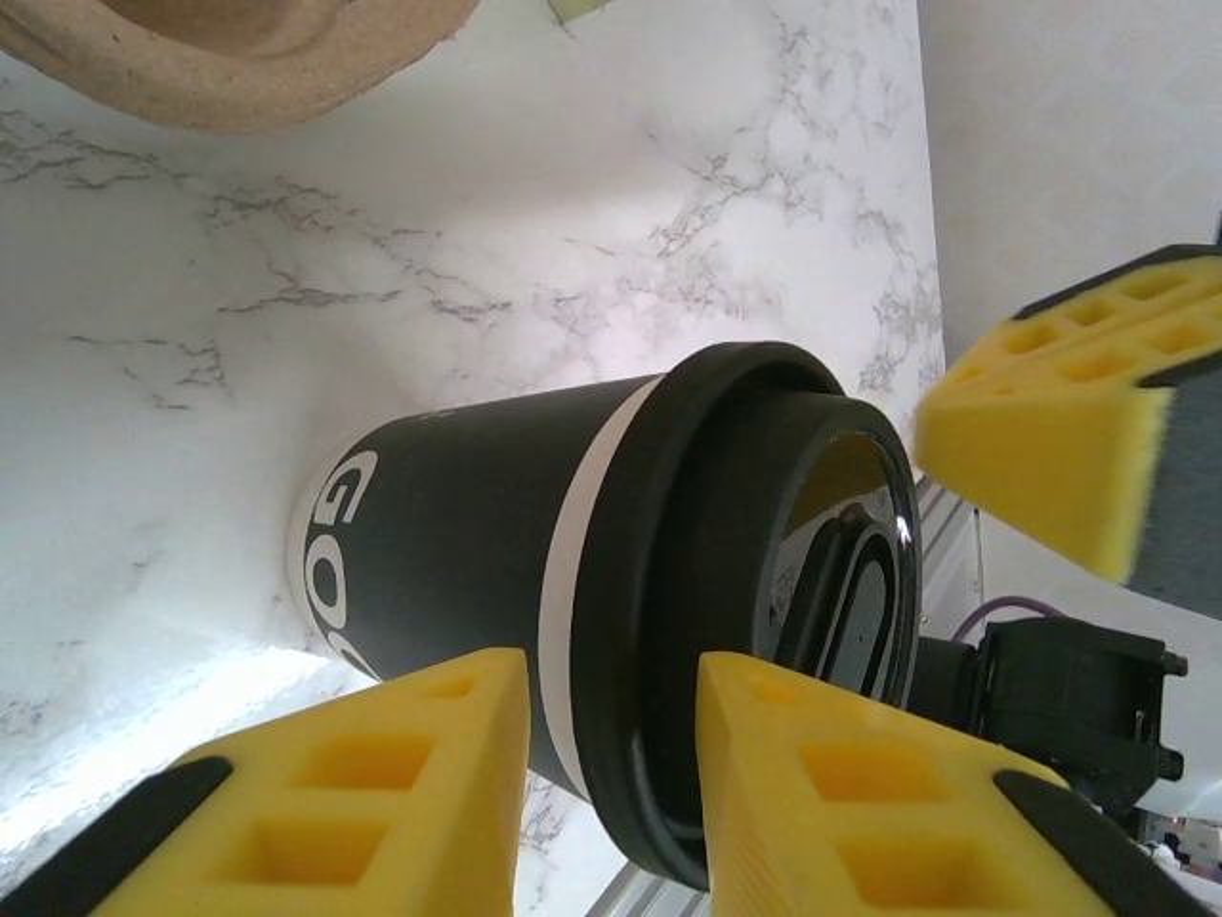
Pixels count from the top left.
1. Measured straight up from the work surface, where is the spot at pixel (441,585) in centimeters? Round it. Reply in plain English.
Its height is 7 cm.
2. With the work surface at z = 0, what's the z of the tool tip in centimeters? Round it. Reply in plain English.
The drop is 11 cm.
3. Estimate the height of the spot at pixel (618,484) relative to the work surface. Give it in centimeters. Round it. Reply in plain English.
It's 10 cm up.
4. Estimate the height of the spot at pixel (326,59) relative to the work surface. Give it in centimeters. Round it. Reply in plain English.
It's 5 cm up.
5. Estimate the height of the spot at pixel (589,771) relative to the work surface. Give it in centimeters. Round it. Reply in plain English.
Its height is 10 cm.
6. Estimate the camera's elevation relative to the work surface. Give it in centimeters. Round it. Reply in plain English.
It's 17 cm up.
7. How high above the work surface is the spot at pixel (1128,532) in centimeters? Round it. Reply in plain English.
Its height is 16 cm.
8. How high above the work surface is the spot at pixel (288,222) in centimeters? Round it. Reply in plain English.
Its height is 0 cm.
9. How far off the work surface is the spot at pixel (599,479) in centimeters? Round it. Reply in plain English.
It's 10 cm up.
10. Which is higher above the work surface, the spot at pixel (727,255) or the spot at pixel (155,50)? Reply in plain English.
The spot at pixel (155,50) is higher.
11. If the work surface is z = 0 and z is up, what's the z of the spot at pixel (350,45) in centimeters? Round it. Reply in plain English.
It's 5 cm up.
